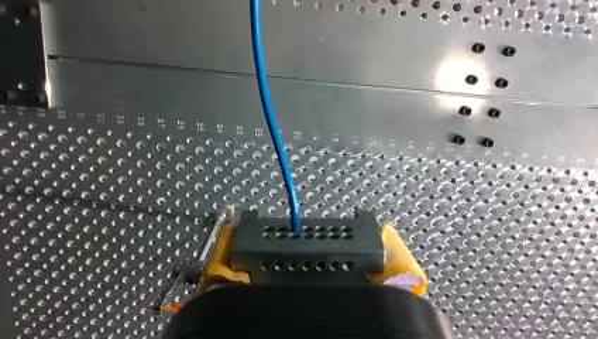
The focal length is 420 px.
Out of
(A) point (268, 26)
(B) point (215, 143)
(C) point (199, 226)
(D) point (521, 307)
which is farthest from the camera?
(D) point (521, 307)

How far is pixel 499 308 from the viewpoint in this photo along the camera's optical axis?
0.506 m

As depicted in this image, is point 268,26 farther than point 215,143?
No

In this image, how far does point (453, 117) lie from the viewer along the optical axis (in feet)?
1.423

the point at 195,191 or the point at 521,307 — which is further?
the point at 521,307

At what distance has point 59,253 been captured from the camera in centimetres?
47.9

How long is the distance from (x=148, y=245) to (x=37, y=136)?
15.9 centimetres

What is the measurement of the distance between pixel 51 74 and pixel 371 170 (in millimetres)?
335

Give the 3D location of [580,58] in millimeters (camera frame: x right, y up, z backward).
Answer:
(274, 120, -416)

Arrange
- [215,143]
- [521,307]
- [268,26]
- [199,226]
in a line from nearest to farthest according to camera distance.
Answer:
[268,26] → [215,143] → [199,226] → [521,307]

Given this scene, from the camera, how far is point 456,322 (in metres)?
0.511

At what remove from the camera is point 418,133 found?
0.439 m

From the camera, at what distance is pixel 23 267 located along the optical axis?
1.587ft

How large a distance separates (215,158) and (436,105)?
0.234m

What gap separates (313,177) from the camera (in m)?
0.457

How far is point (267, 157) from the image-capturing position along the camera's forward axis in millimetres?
445

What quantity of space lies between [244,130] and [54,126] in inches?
7.60

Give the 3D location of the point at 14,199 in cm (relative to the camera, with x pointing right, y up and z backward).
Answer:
(-30.8, -2.0, -45.9)

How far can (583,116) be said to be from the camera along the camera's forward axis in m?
0.434

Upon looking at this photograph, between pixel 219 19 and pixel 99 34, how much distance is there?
116 millimetres

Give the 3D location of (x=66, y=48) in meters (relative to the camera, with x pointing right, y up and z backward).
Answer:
(-0.225, 0.128, -0.411)

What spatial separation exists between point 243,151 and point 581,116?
13.73 inches
